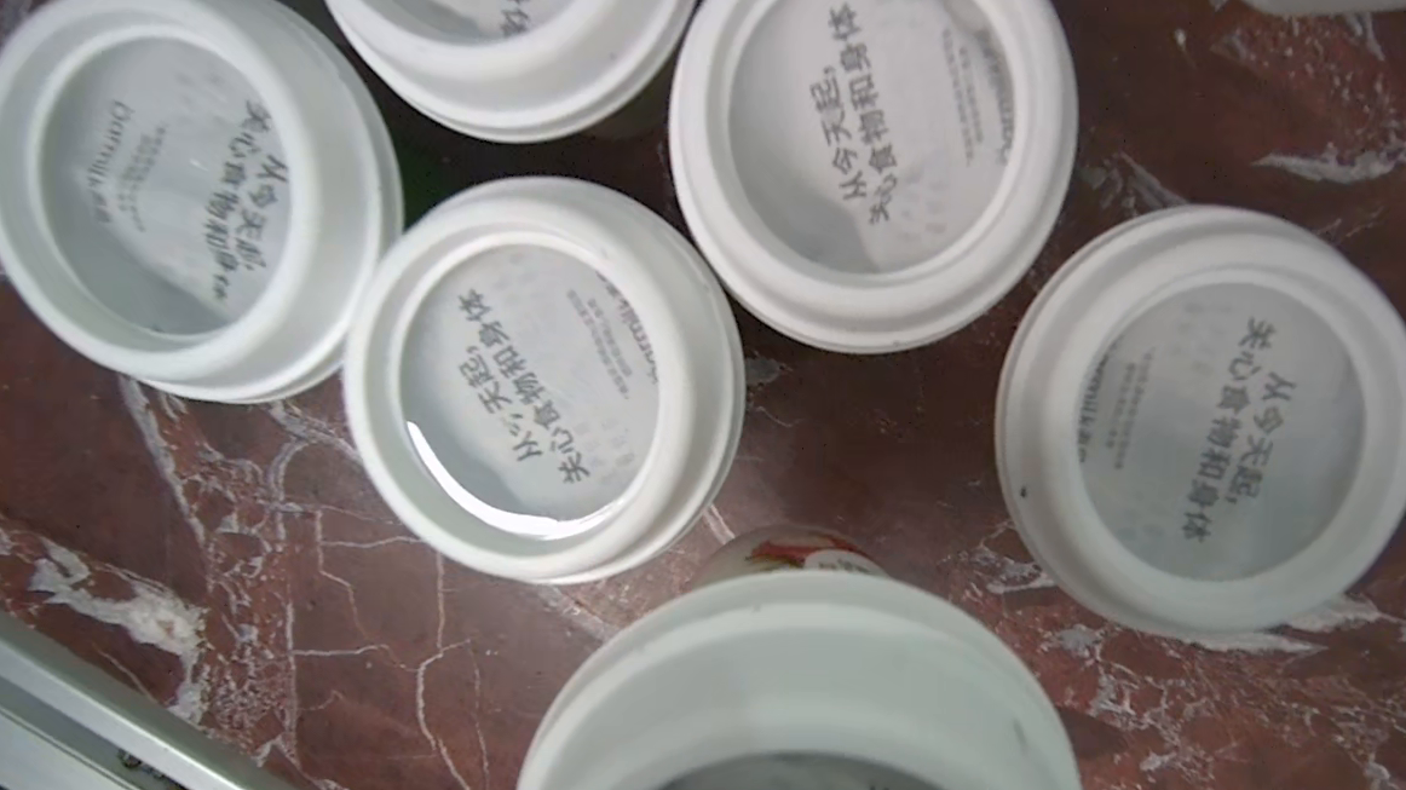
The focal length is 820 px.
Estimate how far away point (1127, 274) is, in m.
0.14
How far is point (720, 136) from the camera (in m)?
0.14
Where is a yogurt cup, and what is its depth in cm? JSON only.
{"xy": [871, 116], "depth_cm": 15.0}
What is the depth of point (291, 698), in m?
0.24
